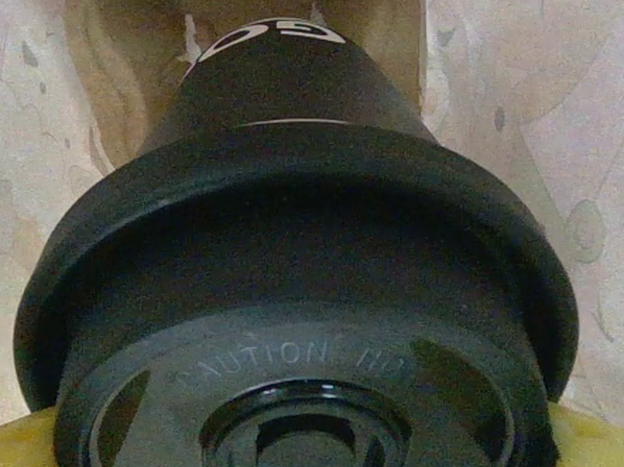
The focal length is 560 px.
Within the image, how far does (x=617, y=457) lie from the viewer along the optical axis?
73 millimetres

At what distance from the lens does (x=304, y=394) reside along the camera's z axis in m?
0.068

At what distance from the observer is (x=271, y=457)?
7.4cm

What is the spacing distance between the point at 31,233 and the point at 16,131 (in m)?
0.026

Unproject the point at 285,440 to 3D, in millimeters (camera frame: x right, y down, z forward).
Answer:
(-3, 27, 72)

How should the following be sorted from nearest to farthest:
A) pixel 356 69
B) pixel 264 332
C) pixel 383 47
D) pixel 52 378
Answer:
1. pixel 264 332
2. pixel 52 378
3. pixel 356 69
4. pixel 383 47

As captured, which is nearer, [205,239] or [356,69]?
[205,239]

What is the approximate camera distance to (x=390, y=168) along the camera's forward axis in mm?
68

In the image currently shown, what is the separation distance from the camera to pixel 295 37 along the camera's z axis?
119 millimetres

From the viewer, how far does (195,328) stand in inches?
2.37

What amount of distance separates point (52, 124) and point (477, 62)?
0.389 feet

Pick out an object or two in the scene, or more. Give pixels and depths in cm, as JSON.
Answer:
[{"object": "takeout coffee", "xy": [297, 241], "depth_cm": 6.5}]

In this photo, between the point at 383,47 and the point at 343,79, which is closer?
the point at 343,79

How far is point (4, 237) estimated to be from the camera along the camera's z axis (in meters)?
0.123

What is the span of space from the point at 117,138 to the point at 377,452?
0.146 metres

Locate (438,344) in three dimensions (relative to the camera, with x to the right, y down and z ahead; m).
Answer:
(0.015, 0.013, 0.065)

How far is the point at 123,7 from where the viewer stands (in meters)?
0.160

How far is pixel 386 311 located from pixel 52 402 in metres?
0.059
